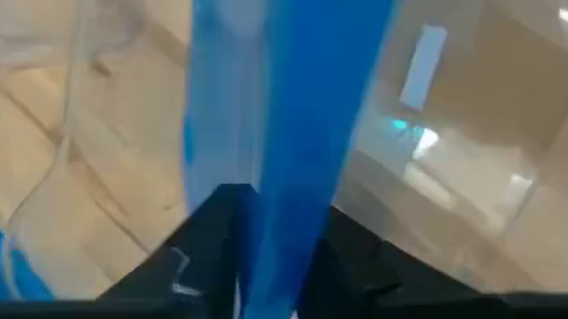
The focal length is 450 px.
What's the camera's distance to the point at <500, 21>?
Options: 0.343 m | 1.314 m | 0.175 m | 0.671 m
0.175 m
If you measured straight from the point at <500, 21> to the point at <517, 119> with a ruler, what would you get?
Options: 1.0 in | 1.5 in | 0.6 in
1.5 in
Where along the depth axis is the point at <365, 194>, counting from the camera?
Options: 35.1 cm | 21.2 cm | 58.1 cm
21.2 cm
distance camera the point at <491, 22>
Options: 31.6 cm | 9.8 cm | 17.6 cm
17.6 cm
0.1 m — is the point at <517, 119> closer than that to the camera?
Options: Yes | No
No
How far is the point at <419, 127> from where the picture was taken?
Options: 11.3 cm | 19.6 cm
19.6 cm
